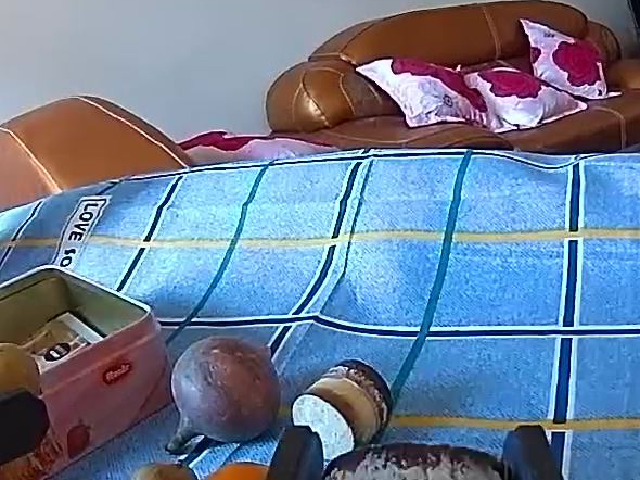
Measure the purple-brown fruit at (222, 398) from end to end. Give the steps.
Real size ≈ 4.5 cm
Edges: (222, 336), (222, 441)
Size in the image = 441 - 336 = 105 px
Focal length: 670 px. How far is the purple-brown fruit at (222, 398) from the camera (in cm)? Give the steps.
Distance from the camera = focal length × real size / size in the image = 670 × 4.5 / 105 = 28.7 cm
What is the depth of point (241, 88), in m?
2.56
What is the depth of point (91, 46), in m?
2.14
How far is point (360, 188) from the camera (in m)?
0.46
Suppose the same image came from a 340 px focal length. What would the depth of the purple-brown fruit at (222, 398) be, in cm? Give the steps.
Distance from the camera = focal length × real size / size in the image = 340 × 4.5 / 105 = 14.6 cm
